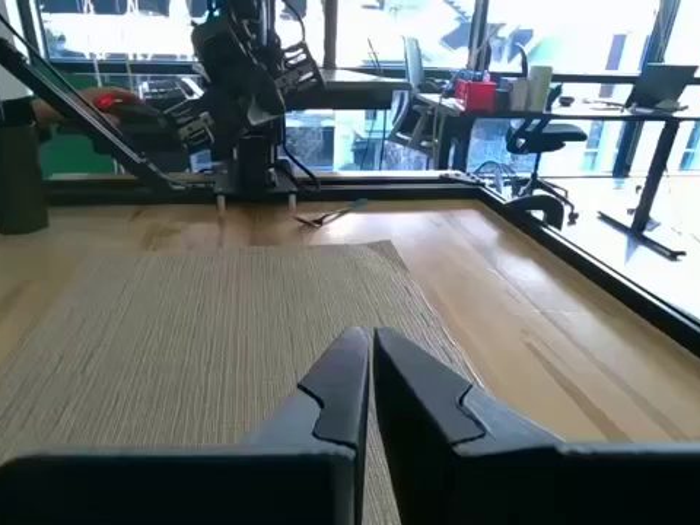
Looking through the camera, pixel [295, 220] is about 66.3 cm away.
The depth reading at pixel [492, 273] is 54.4 cm.
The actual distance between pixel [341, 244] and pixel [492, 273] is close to 18.2 cm.
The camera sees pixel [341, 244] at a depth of 59.5 cm.
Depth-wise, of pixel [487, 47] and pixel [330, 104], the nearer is pixel [330, 104].
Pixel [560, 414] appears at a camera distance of 33.8 cm.
